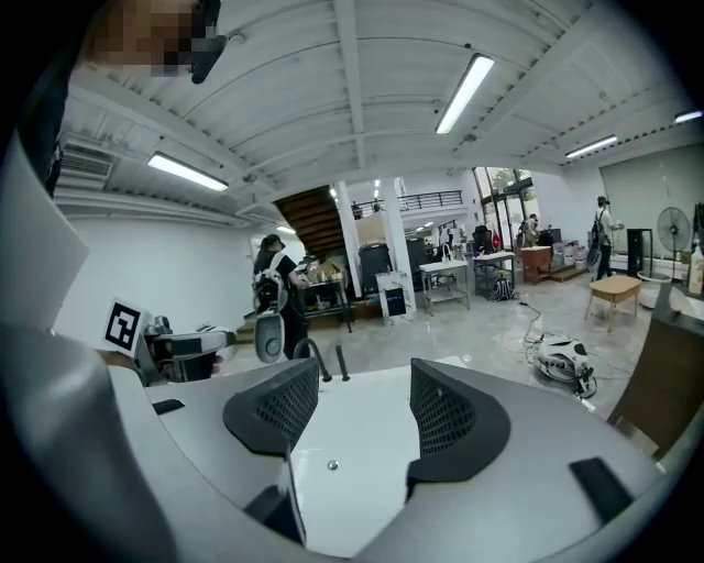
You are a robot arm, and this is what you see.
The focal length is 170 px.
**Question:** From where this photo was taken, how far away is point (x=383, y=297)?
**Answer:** 2.5 metres

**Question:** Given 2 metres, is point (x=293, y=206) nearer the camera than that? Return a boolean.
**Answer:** false

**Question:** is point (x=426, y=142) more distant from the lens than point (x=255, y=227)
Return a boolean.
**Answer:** false

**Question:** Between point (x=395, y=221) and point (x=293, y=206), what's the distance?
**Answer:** 2.3 metres

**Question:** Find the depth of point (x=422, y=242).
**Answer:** 3.1 metres

